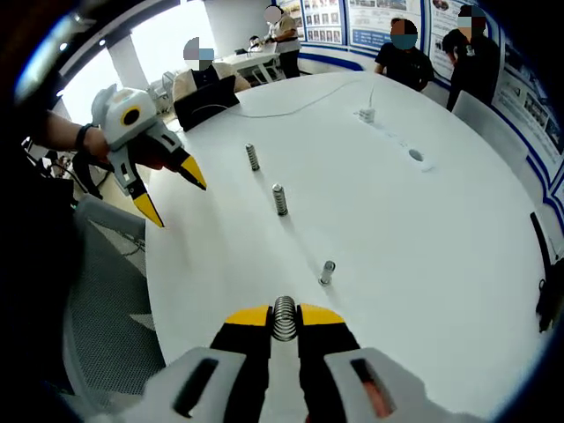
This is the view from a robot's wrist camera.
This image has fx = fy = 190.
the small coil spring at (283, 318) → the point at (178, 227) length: 275 millimeters
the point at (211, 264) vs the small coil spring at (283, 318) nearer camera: the small coil spring at (283, 318)
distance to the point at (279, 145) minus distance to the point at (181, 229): 89 millimeters
